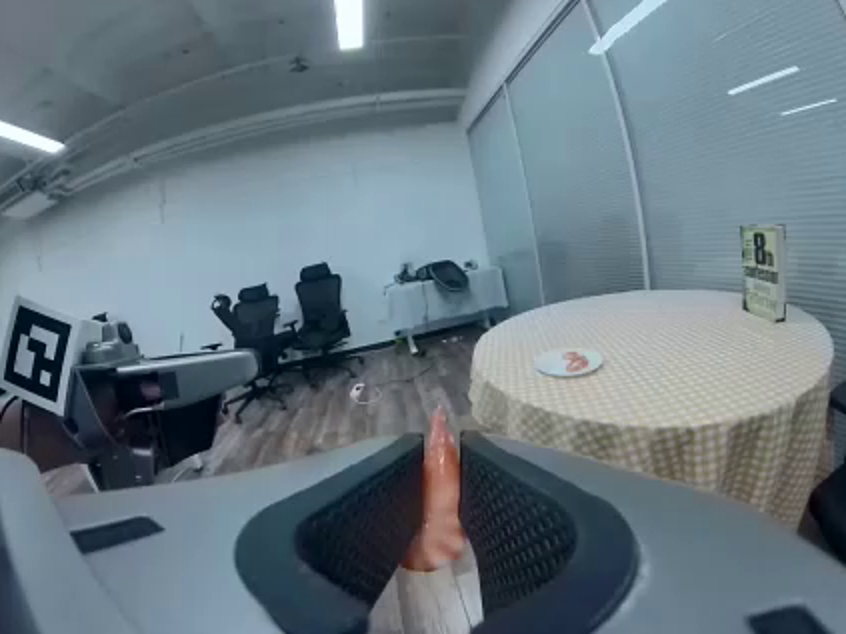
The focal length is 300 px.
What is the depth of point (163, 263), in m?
2.908
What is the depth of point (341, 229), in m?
3.295
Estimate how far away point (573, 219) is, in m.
1.880
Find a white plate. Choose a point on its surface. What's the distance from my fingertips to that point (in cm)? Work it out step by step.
Where the fingertips would meet: pixel (422, 428), depth ≈ 10.7 cm
White plate: pixel (561, 361), depth ≈ 67.4 cm
Forward = object depth - fingertip depth = 67.4 - 10.7 = 56.7 cm
Right of the fingertips ≈ 28.8 cm
Down from the fingertips ≈ 12.4 cm
Straight-line distance = √(forward² + right² + down²) = √(56.7² + 28.8² + 12.4²) = 64.8 cm
